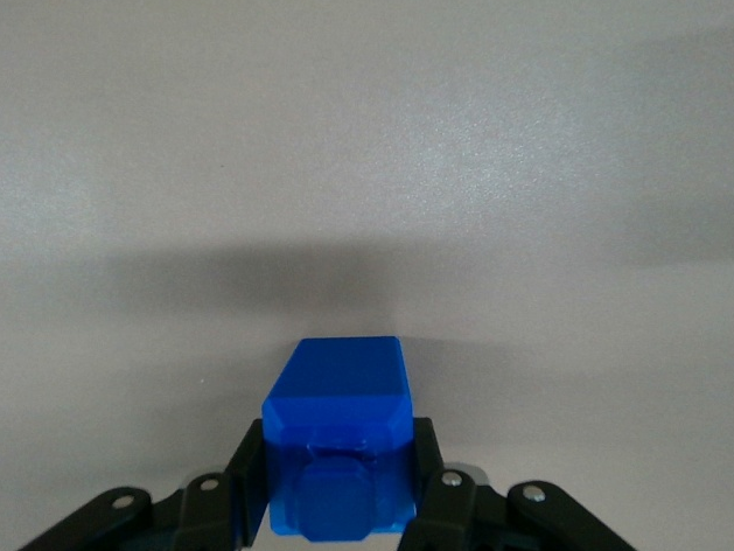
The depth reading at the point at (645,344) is 7.6 in.
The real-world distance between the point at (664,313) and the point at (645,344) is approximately 0.6 in.
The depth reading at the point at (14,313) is 7.9 in.
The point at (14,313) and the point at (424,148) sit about 7.6 in from each other.
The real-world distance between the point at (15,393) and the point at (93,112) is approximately 5.2 in.
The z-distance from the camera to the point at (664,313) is 7.6 in.
